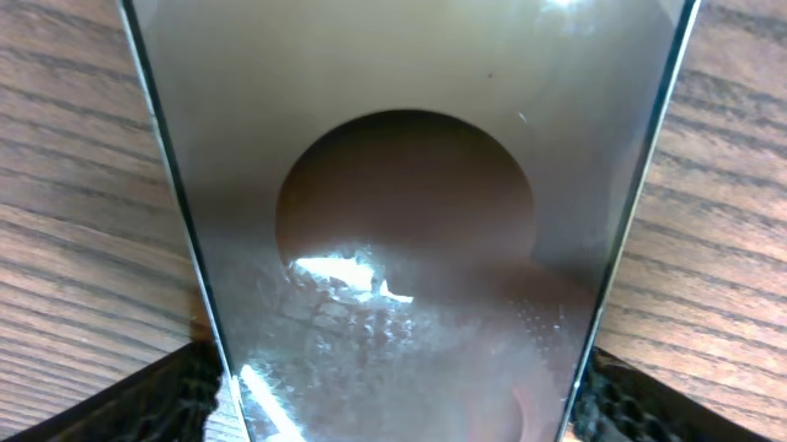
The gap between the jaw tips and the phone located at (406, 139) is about 0.056 meters.
